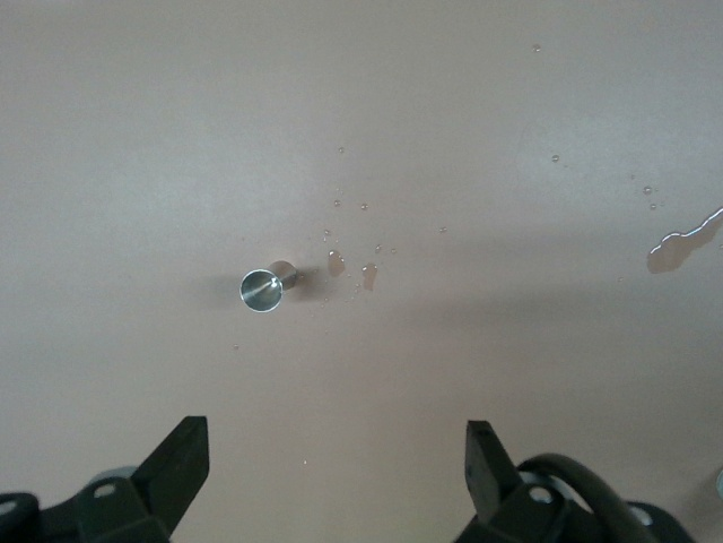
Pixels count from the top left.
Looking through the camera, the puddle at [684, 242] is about 0.600 metres away.
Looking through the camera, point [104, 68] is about 0.564 metres away.
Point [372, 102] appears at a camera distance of 0.572 metres.
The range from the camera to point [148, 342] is 0.617 metres.
